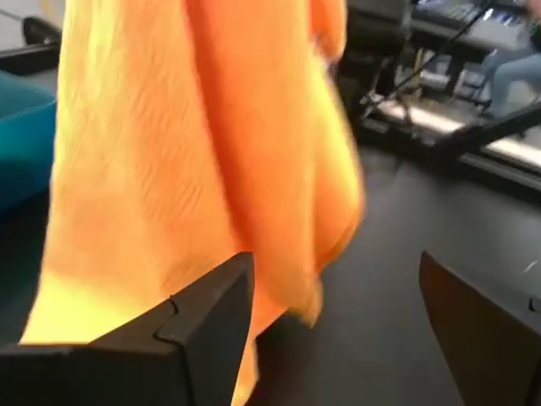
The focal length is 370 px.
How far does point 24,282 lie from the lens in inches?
9.14

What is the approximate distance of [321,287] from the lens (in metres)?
0.254

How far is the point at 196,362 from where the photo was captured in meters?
0.065

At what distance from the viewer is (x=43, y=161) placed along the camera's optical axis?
0.940ft

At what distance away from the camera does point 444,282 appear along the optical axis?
0.284 ft

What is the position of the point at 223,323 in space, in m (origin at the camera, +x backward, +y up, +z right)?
(-0.078, -0.025, -0.010)

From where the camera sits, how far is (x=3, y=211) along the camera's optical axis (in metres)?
0.276

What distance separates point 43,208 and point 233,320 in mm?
256

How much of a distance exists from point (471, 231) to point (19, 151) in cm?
37.1

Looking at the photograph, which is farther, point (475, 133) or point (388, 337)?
point (475, 133)

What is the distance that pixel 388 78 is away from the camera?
45.7 cm

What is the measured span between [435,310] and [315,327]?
0.145 meters

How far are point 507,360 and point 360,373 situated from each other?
6.18 inches

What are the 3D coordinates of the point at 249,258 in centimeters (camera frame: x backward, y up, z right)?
(-10.2, -1.5, -0.5)

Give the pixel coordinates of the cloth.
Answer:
[192, 169]

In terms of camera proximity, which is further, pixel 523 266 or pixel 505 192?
pixel 505 192

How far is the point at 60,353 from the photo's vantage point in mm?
37
